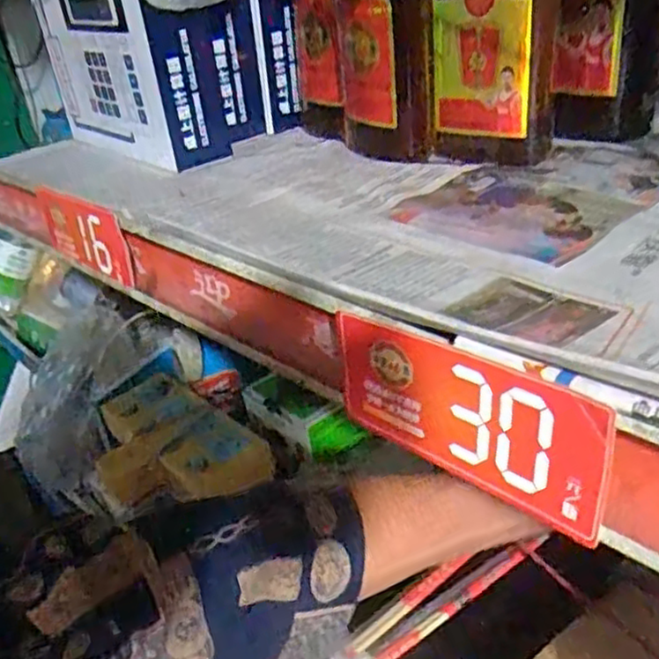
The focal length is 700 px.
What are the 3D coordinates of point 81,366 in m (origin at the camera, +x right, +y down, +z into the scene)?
(-0.263, 0.040, 0.748)

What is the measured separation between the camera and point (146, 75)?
43.8 centimetres

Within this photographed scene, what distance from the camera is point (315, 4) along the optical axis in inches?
17.91

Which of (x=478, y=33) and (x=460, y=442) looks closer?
(x=460, y=442)

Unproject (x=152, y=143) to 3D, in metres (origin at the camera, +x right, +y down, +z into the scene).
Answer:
(-0.117, -0.124, 0.468)

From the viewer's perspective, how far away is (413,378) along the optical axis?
0.207 meters

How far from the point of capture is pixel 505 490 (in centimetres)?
19.4

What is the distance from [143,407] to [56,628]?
1.441 feet

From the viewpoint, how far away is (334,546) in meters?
0.316

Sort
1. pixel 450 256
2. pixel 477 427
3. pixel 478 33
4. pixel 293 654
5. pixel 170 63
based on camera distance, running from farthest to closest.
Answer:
pixel 170 63
pixel 478 33
pixel 293 654
pixel 450 256
pixel 477 427

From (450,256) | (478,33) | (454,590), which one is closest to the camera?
(450,256)

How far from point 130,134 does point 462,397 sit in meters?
0.370

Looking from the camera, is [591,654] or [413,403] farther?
[591,654]

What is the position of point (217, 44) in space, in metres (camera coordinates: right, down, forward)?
(-0.073, -0.186, 0.460)

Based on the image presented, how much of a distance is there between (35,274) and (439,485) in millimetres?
844

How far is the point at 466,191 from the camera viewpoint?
0.365 m

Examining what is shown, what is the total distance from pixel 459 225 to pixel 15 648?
0.245 meters

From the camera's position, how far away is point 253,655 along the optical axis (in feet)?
1.020

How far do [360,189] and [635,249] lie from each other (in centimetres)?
15.2

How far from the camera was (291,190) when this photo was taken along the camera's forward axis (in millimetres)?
389

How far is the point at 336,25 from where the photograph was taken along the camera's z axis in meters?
0.440

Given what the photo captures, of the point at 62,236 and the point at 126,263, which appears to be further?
the point at 62,236

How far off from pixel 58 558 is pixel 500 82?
1.039ft
